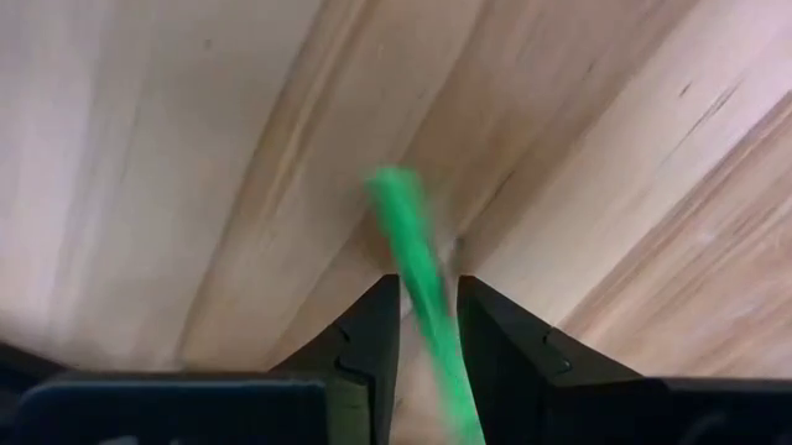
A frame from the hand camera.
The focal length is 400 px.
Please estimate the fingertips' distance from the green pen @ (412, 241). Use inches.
0.6

